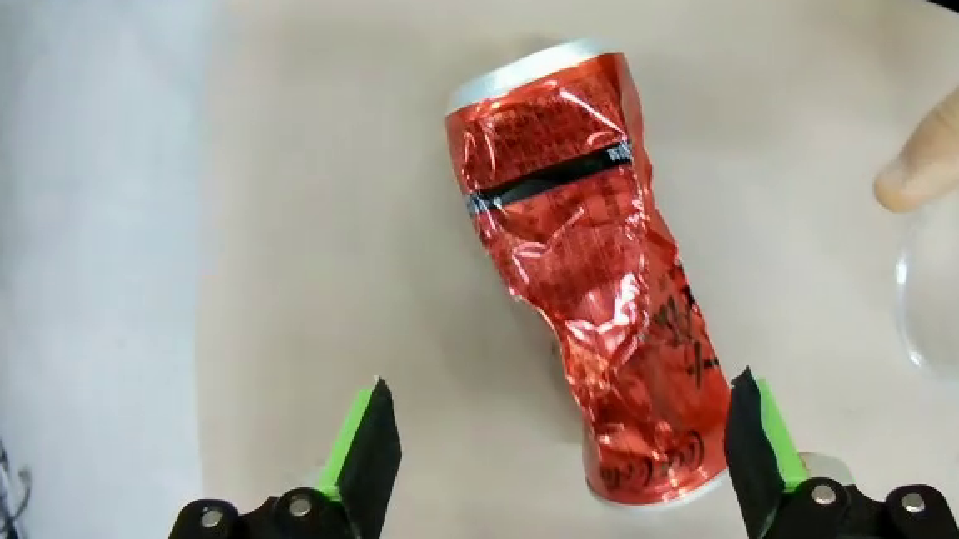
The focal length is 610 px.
Input: Let's figure out how wide the crushed red can seen at (546, 132) is. Answer in centimeters. Round it.
Output: 4 cm
